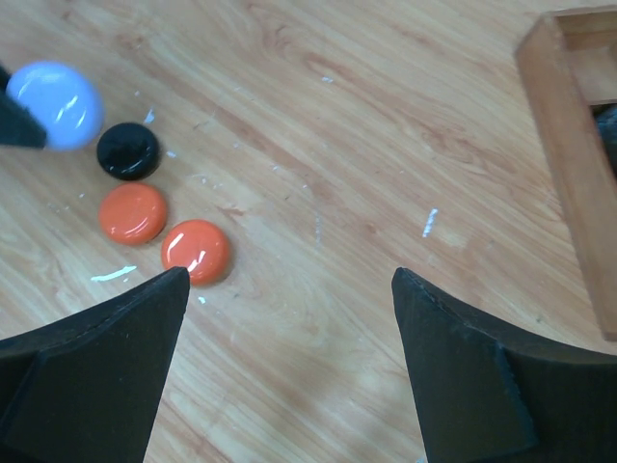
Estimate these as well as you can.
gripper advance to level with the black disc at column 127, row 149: 16 cm
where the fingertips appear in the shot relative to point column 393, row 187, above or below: Below
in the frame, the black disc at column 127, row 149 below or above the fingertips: Above
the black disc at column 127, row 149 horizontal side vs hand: Left
